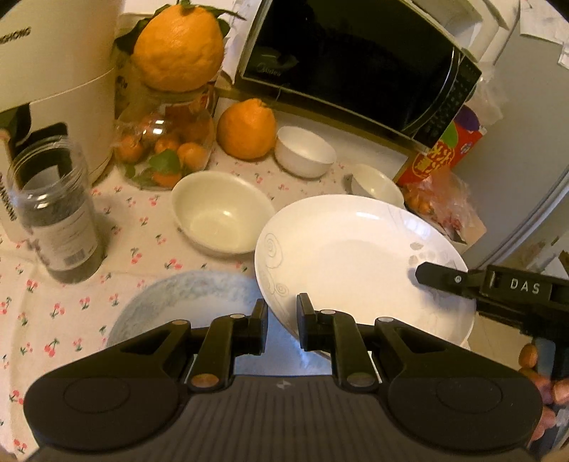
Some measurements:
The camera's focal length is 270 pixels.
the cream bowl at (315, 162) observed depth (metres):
0.396
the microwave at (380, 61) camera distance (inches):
13.6
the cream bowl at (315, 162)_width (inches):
3.8
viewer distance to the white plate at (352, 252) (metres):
0.216
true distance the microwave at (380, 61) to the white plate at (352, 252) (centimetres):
35.1
